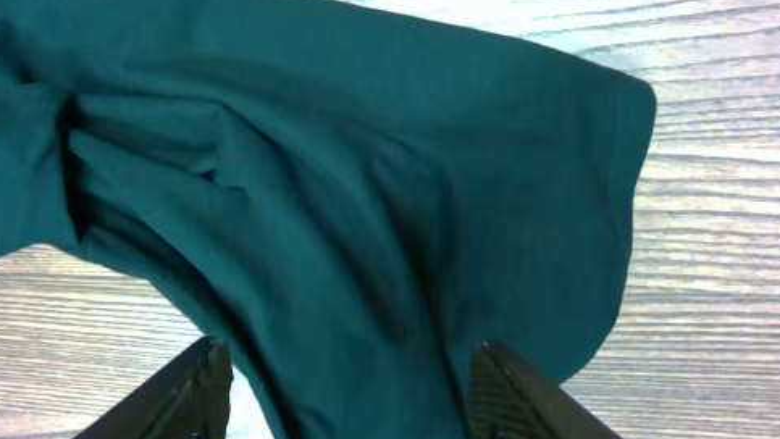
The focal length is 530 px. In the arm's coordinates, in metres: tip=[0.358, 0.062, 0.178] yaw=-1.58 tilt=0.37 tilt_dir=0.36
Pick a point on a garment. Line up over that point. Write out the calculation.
Garment: at (346, 167)
Where the gripper would land: (397, 214)
Offset right in the picture ≈ -0.026 m
Offset up in the picture ≈ 0.025 m
Picture right, in the arm's axes = (cos(yaw), sin(yaw)) = (cos(-1.58), sin(-1.58)) = (-0.009, -1.000)
Picture up, in the arm's axes = (-sin(yaw), cos(yaw)) = (1.000, -0.009)
Move = offset right × picture right + offset up × picture up = -0.026 × (-0.009, -1.000) + 0.025 × (1.000, -0.009) = (0.025, 0.026) m
Target = tip + move = (0.358, 0.062) + (0.025, 0.026) = (0.383, 0.088) m
Length of the move = √(0.025² + 0.026²) = 0.036 m
Lined up to begin with (within 0.02 m)? 0.036 ≥ 0.02, so no
